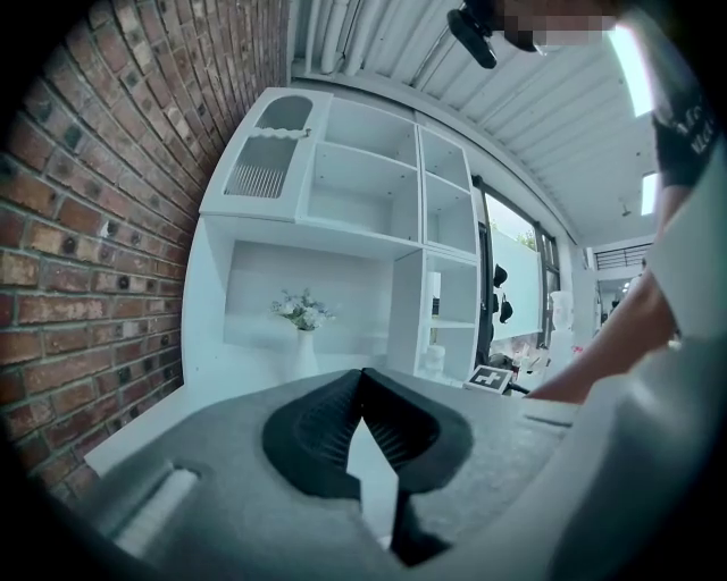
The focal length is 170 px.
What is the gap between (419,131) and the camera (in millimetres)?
600

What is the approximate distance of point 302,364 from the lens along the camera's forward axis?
1.570ft

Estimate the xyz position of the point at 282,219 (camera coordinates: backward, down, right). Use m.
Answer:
(-0.423, -0.179, -0.217)

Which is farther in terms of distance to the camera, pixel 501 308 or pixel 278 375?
pixel 501 308

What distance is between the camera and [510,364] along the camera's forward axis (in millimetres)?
1288

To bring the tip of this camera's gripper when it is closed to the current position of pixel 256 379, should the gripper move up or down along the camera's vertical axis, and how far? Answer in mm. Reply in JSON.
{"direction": "down", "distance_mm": 266}

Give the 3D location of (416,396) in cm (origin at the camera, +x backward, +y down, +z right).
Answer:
(-7.2, 5.4, 2.6)

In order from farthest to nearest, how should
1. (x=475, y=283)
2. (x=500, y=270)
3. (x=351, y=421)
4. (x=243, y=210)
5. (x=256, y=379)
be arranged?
(x=500, y=270), (x=475, y=283), (x=256, y=379), (x=243, y=210), (x=351, y=421)

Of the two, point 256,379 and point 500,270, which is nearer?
point 256,379

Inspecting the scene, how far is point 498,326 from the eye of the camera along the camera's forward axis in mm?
1578

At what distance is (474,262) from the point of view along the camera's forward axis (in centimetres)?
60.6

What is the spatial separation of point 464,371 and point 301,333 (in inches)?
25.03

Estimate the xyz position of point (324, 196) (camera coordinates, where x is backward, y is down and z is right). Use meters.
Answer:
(-0.708, -0.397, -0.171)

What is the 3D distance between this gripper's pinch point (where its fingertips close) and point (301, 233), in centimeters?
50.3

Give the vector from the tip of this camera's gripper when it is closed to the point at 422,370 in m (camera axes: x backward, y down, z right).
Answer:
(-0.487, 0.274, 0.219)

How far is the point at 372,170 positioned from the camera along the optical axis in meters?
0.60

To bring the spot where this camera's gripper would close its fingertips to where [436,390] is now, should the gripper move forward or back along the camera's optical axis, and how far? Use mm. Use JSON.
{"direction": "back", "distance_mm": 33}

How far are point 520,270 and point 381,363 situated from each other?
7.731 ft

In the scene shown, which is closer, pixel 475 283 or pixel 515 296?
pixel 475 283

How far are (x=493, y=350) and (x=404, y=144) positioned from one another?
2.14m

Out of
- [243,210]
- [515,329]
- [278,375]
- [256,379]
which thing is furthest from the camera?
[515,329]

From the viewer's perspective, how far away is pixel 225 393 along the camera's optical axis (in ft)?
1.18

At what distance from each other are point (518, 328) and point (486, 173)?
1.96m

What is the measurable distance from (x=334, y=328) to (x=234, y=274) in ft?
1.59

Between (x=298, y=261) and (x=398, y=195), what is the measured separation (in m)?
0.53

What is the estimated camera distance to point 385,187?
69.9 centimetres

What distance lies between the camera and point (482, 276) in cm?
150.2
